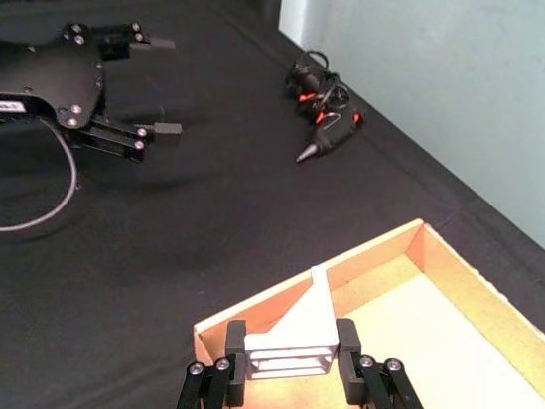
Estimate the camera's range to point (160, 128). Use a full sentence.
Measured from the camera, point (160, 128) is 26.2 centimeters away.

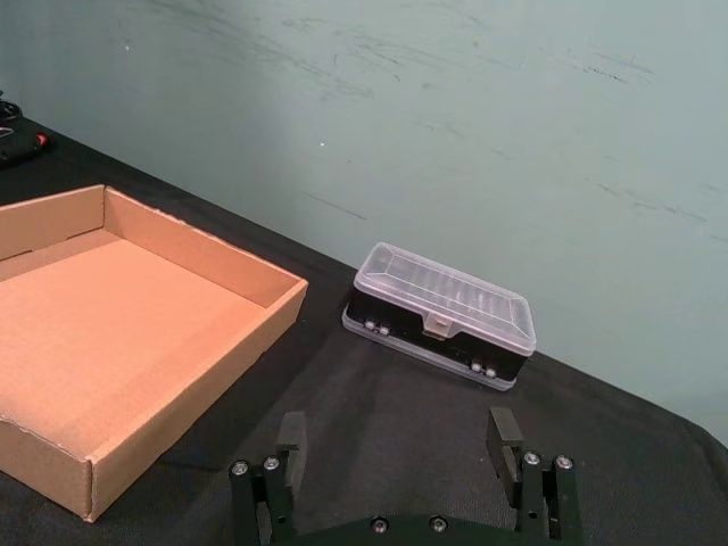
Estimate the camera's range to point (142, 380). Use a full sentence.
Measured from the camera, point (142, 380) is 26.7 centimeters away.

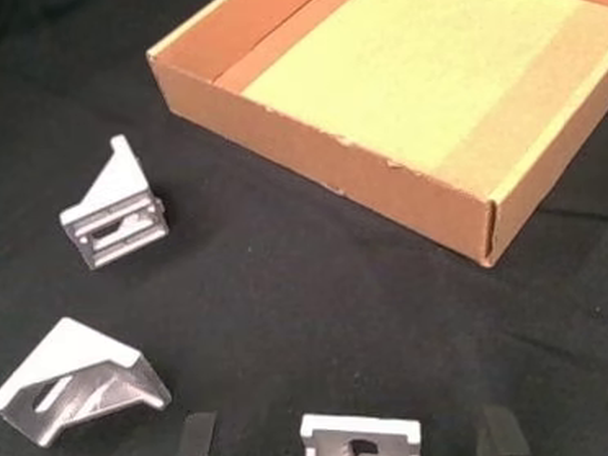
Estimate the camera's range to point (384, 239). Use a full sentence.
Measured from the camera, point (384, 239) is 28.5 centimeters away.

